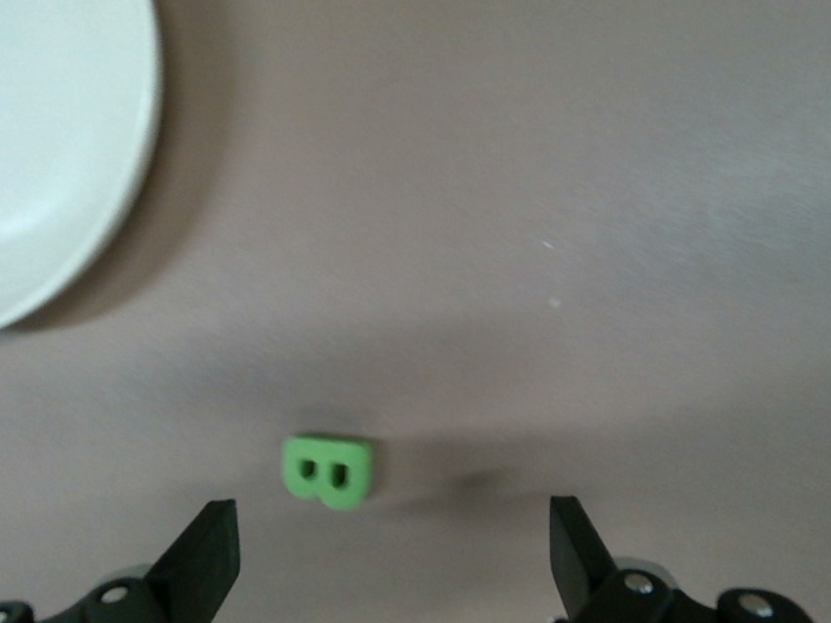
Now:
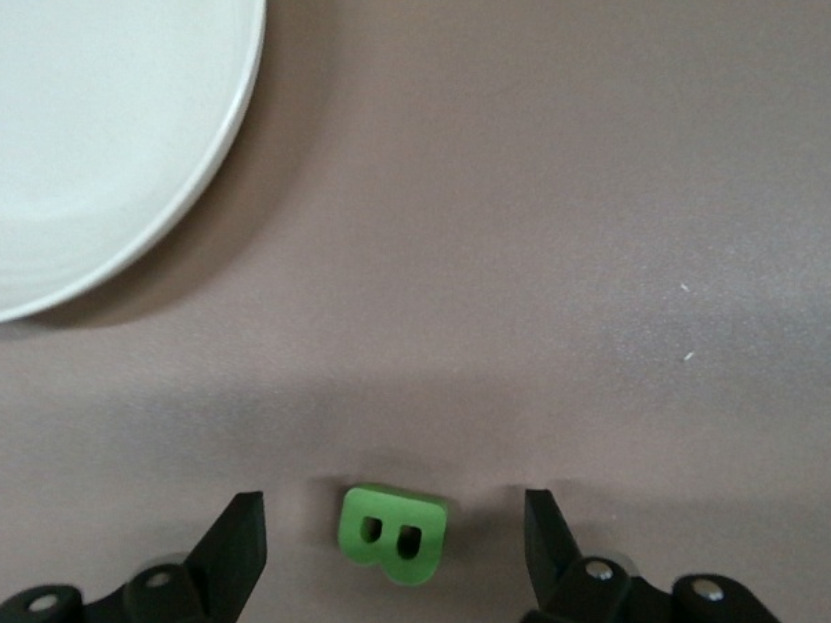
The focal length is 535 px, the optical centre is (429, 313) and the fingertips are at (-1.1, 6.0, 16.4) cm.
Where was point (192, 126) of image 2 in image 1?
[113, 138]
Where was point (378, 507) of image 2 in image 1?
[310, 451]
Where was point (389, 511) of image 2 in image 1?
[320, 454]
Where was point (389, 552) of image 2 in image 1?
[324, 485]
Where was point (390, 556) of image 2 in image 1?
[325, 488]
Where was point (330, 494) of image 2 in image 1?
[274, 444]
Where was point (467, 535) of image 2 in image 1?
[401, 467]
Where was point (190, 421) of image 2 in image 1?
[155, 398]
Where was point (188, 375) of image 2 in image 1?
[146, 360]
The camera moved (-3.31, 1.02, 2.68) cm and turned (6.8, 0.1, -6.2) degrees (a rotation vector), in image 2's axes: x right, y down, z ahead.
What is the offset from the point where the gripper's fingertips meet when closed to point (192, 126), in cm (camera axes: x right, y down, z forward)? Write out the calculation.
In image 1: (113, 138)
Lens distortion: small
With the camera's turn undone = (113, 138) rotated by (-6.8, -0.1, 6.2) degrees = (139, 174)
Disparity in x = 139 - 192 = -53 px
Pixels from centre = 139 - 429 = -290 px
Depth = (focal length * move right - pixels from centre * move ahead) / disparity = (535 * (-3.31) - (-290) * 2.68) / (-53) = (-1770.85 - (-777.2)) / (-53) = -993.65 / (-53) = 18.7 cm
Right of the camera = (x - centre x) * depth / focal length = (192 - 429) * 18.7 / 535 = -8.3 cm
Down from the camera = (y - centre y) * depth / focal length = (126 - 313) * 18.7 / 535 = -6.5 cm
Offset = (right, down, depth) - fingertips = (-8.3, -6.5, 18.7) - (-1.1, 6.0, 16.4) = (-7.2, -12.5, 2.3) cm
Between the fingers? no
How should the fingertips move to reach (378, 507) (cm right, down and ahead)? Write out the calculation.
In image 1: (310, 451)
Lens distortion: small
With the camera's turn undone = (310, 451) rotated by (-6.8, -0.1, 6.2) degrees = (286, 507)
Disparity in x = 286 - 378 = -92 px
Pixels from centre = 286 - 429 = -143 px
Depth = (focal length * move right - pixels from centre * move ahead) / disparity = (535 * (-3.31) - (-143) * 2.68) / (-92) = (-1770.85 - (-383.24)) / (-92) = -1387.61 / (-92) = 15.1 cm
Right of the camera = (x - centre x) * depth / focal length = (378 - 429) * 15.1 / 535 = -1.4 cm
Down from the camera = (y - centre y) * depth / focal length = (507 - 313) * 15.1 / 535 = 5.5 cm
Offset = (right, down, depth) - fingertips = (-1.4, 5.5, 15.1) - (-1.1, 6.0, 16.4) = (-0.3, -0.5, -1.3) cm
Between the fingers? yes
